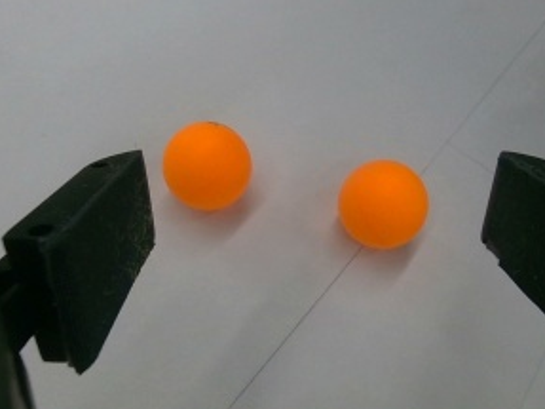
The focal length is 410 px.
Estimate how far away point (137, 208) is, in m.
0.092
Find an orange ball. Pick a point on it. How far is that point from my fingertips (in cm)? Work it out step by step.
Where the fingertips would meet: pixel (310, 191), depth ≈ 10.8 cm
Orange ball: pixel (207, 155), depth ≈ 17.1 cm
Forward = object depth − fingertip depth = 17.1 − 10.8 = 6.3 cm
Right of the fingertips ≈ -4.0 cm
Down from the fingertips ≈ -1.8 cm
Straight-line distance = √(forward² + right² + down²) = √(6.3² + (-4.0)² + (-1.8)²) = 7.7 cm
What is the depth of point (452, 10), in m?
0.308
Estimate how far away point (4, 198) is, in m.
0.190
